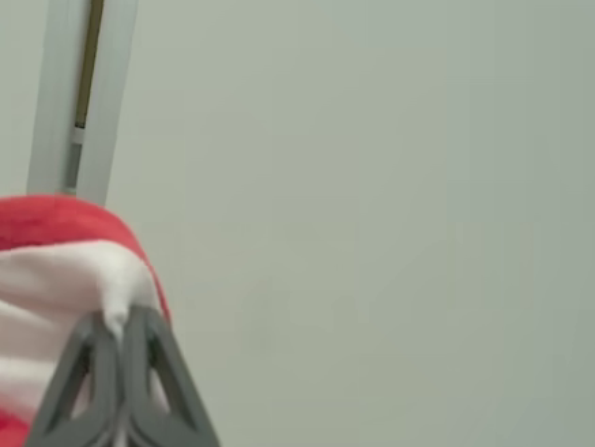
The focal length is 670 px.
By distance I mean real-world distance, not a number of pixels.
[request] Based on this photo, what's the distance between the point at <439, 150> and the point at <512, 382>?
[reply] 21.3 cm
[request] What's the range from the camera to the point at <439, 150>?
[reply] 63.1 cm
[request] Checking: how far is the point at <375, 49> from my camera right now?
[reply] 62.3 cm
